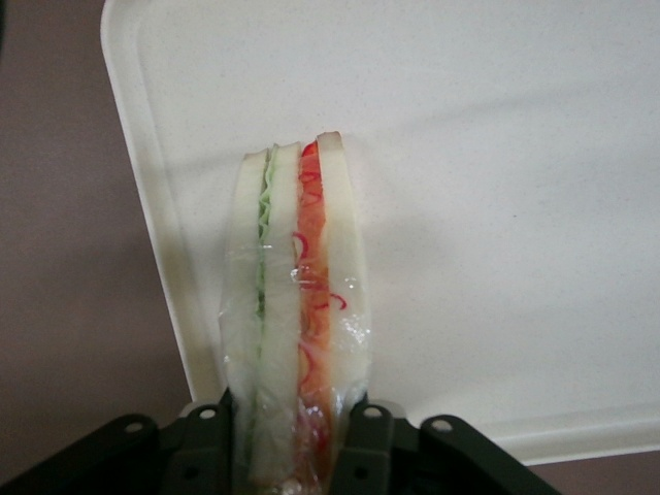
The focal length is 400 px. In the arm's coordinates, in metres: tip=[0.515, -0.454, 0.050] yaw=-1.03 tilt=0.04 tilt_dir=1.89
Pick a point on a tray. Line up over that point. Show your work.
Tray: pixel (498, 123)
Spot straight below the gripper: (303, 381)
Gap right in the picture: about 0.089 m
Gap up in the picture: about 0.107 m
Picture right, in the arm's axes = (cos(yaw), sin(yaw)) = (cos(-1.03), sin(-1.03)) = (0.515, -0.857)
Picture up, in the arm's axes = (-sin(yaw), cos(yaw)) = (0.857, 0.515)
Move = gap right * picture right + gap up * picture up = 0.089 * (0.515, -0.857) + 0.107 * (0.857, 0.515) = (0.138, -0.021) m
Goal = tip + move = (0.515, -0.454) + (0.138, -0.021) = (0.653, -0.475) m
Distance to move = sqrt(0.138^2 + (-0.021)^2) = 0.140 m
Lined up to begin with (within 0.02 m)? 0.140 >= 0.02, so no
